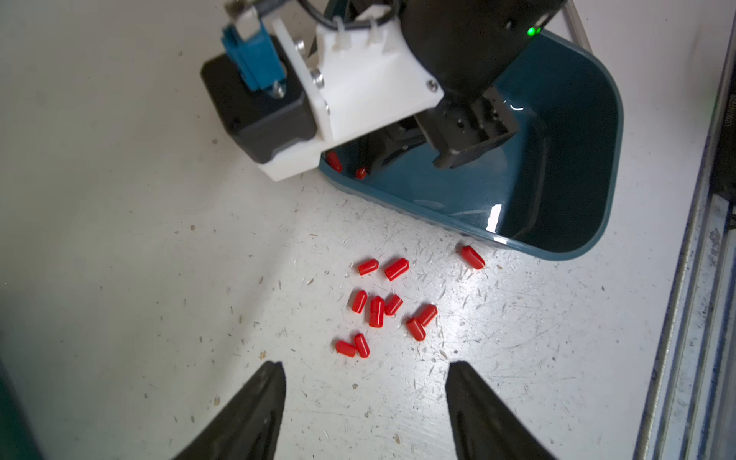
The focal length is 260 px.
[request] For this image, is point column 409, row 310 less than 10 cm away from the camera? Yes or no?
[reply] No.
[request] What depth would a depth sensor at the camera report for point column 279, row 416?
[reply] 9.2 cm.
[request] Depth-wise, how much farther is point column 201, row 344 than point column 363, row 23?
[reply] 8.5 cm.
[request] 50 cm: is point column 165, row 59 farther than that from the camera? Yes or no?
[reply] No.
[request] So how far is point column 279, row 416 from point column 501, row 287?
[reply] 22.1 cm.
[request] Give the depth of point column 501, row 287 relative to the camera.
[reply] 24.5 cm.
